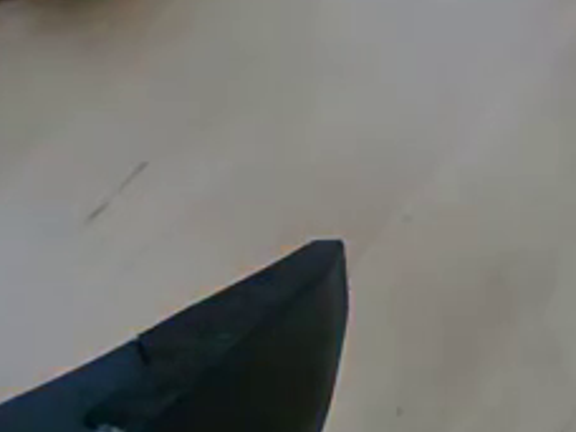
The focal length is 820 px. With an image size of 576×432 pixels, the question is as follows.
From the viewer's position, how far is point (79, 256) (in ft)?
0.80

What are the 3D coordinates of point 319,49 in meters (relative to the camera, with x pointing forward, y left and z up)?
(0.269, -0.011, 0.054)

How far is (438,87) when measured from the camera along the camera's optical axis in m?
0.26

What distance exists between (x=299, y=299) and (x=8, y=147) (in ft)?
0.61

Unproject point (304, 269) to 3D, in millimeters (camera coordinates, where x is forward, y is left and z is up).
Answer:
(98, -2, -6)

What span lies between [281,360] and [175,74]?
0.621ft

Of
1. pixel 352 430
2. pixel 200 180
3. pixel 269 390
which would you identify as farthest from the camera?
pixel 200 180

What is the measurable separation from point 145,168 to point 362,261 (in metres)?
0.07

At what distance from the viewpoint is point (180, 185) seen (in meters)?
0.25

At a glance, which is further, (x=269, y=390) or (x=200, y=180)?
(x=200, y=180)

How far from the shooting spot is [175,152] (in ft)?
0.84

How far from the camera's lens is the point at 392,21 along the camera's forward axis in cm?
27.2

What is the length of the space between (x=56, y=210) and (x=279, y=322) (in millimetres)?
174

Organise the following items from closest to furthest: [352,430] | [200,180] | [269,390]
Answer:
[269,390], [352,430], [200,180]

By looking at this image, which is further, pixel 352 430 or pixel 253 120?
pixel 253 120

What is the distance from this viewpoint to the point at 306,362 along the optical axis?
9.7cm

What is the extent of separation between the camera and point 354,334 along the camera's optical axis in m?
0.23

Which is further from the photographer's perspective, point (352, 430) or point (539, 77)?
point (539, 77)

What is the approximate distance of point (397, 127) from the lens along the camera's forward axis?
0.840 feet

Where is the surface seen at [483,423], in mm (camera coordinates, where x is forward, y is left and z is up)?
(220, -53, -56)

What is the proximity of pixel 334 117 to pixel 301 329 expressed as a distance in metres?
0.17

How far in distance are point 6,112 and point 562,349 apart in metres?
0.18

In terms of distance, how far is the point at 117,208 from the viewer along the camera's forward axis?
0.25 m
